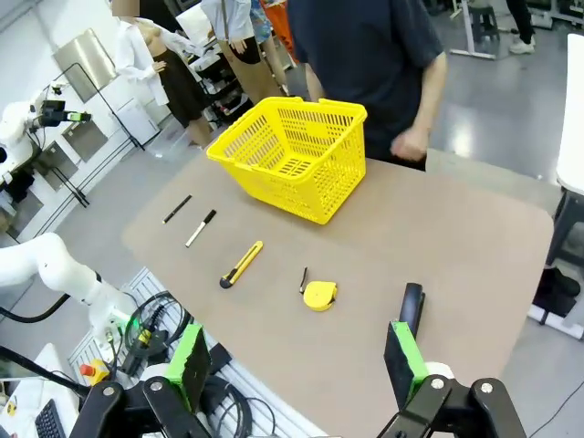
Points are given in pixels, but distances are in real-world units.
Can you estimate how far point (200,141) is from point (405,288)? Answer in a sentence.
Measured in 3D, the distance from point (405,288) to point (200,141) is 247 centimeters.
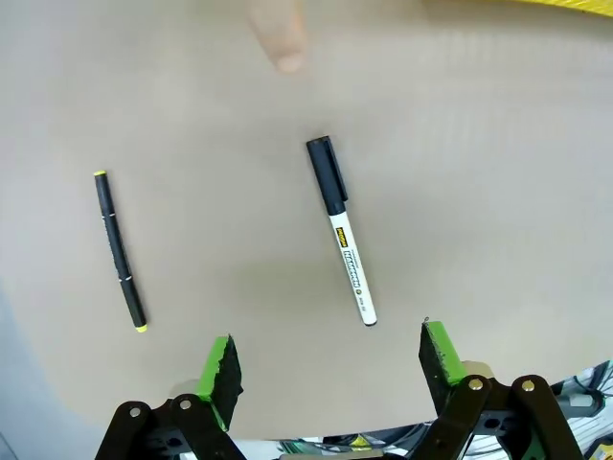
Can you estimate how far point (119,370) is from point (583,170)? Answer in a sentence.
Measured in 3D, the distance from point (583,170) to point (119,370) is 45 centimeters.
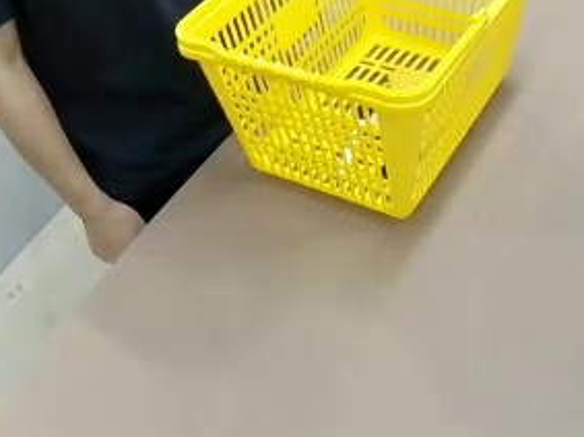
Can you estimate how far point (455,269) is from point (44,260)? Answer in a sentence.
Measured in 3D, the distance from point (44,260) to point (455,269) is 158 centimeters.
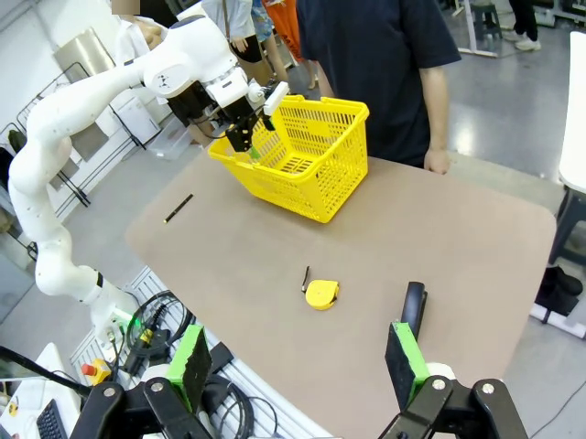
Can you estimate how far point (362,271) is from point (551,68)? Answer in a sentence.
Measured in 3D, the distance from point (551,68) to point (362,271) is 316 centimeters.
